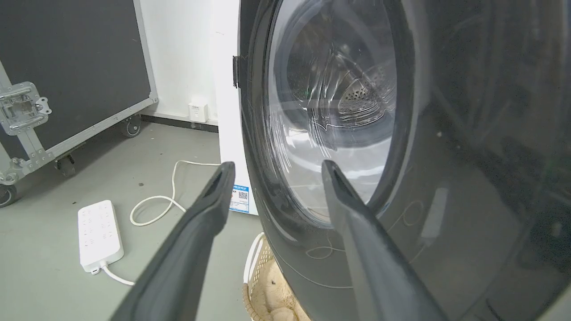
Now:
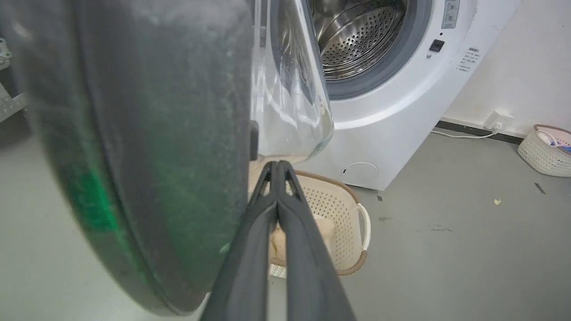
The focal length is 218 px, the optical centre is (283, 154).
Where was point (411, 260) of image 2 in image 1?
out of view
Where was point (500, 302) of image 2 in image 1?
out of view
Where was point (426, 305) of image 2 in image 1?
out of view
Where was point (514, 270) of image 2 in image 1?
out of view
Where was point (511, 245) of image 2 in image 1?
out of view
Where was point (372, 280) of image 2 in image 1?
out of view
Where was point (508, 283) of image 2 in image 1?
out of view
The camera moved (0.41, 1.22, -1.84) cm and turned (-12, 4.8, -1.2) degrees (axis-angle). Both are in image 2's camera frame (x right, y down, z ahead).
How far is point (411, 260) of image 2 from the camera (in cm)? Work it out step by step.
In image 1: out of view, so can't triangulate
Depth by eye ≈ 60.4 cm
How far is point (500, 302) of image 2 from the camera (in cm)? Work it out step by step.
In image 1: out of view, so can't triangulate
Depth by eye ≈ 54.1 cm
